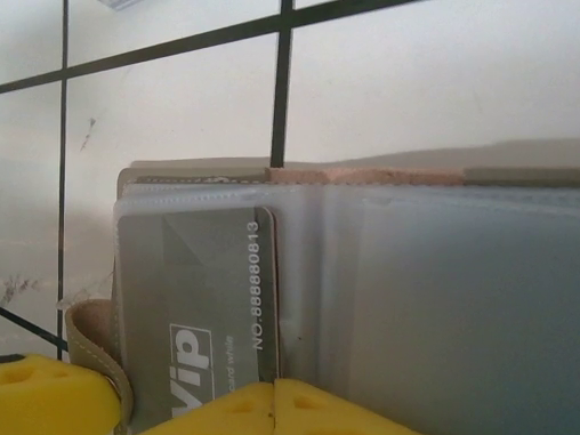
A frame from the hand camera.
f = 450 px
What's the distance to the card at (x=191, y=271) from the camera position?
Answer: 4.1 inches
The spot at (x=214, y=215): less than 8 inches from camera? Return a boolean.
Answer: true
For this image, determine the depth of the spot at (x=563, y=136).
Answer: 2.8 inches
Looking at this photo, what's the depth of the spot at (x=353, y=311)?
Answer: 3.4 inches
